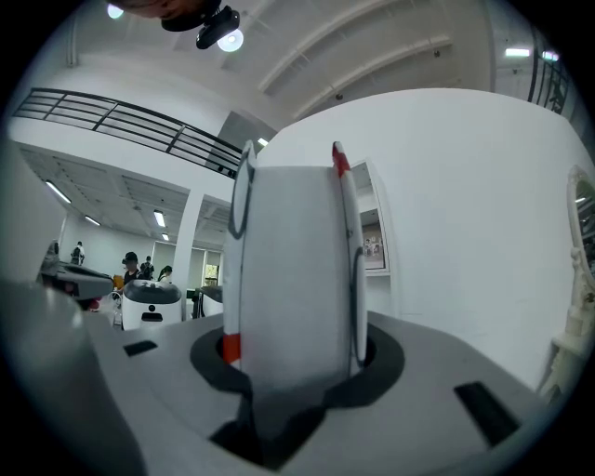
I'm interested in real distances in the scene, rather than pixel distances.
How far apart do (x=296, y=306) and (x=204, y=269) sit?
23.279 feet

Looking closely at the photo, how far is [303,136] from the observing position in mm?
1599

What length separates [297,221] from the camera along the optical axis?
0.267ft

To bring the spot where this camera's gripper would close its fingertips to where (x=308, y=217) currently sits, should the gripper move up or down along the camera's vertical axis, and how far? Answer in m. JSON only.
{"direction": "up", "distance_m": 0.064}

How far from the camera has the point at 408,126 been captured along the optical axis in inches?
27.48

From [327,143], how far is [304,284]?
1545mm

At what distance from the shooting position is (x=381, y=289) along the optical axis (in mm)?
722

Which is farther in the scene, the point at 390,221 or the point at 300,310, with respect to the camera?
the point at 390,221

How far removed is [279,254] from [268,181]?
4.7 centimetres

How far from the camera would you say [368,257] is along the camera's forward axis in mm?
749

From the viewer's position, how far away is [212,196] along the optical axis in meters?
1.899

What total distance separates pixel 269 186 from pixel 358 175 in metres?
0.910

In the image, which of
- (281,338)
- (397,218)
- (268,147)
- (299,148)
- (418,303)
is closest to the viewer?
(281,338)

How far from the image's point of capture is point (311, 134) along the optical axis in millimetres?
1482

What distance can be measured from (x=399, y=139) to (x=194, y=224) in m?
2.365

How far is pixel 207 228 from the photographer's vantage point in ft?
11.798

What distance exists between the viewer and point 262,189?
84 mm

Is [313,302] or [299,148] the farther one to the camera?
[299,148]

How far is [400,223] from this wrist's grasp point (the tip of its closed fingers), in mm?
823

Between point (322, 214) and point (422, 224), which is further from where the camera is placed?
point (422, 224)

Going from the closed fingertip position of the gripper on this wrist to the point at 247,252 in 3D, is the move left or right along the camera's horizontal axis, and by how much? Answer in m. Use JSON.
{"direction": "left", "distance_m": 0.020}

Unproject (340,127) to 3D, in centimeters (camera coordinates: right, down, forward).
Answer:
(44.0, -109.2, 117.6)

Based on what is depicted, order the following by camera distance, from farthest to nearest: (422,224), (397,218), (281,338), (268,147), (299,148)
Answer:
(268,147) → (299,148) → (397,218) → (422,224) → (281,338)

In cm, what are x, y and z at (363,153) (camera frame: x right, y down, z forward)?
(51.4, -64.1, 94.3)

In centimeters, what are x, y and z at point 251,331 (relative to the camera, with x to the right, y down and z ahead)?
(-2.4, 5.0, 6.4)

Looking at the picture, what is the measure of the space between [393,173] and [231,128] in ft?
13.945

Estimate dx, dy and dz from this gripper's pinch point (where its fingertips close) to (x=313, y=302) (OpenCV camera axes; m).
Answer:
(0.016, -0.017, -0.036)
